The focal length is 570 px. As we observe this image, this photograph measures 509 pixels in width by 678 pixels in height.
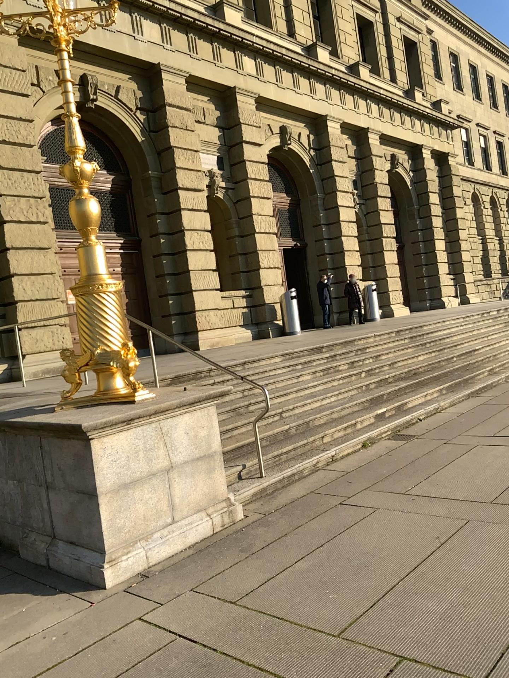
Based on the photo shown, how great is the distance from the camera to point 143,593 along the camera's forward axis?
3666 millimetres

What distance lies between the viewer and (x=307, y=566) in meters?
3.66

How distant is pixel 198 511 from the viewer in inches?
179

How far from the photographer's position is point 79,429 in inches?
158

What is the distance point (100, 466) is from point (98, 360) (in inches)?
40.1

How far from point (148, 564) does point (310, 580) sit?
129 centimetres

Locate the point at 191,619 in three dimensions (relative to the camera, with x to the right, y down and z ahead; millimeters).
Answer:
(-354, 1634, 3203)

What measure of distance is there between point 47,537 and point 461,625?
3.12 m

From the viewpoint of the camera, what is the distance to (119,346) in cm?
462

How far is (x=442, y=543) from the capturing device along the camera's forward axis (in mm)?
3730

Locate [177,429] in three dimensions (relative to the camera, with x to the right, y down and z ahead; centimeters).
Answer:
(-60, 77, 445)

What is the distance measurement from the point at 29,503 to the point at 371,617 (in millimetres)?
2861

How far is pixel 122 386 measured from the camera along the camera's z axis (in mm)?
4629

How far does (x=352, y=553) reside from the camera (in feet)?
12.3

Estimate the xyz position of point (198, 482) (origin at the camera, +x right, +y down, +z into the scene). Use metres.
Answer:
(-0.44, 1.22, 4.59)

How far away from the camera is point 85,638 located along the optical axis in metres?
3.16
